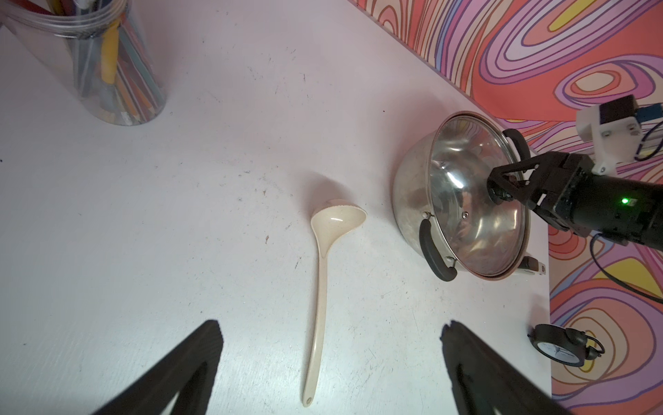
I need the distance between the fingertips and the spoon. Give it in cm. Answer in a sentence.
Answer: I estimate 26.3 centimetres.
Robot, how far are your fingertips from the black side handle @ column 445, row 273? Give it in cm. Tell me briefly.
Answer: About 25.6 centimetres from the black side handle @ column 445, row 273.
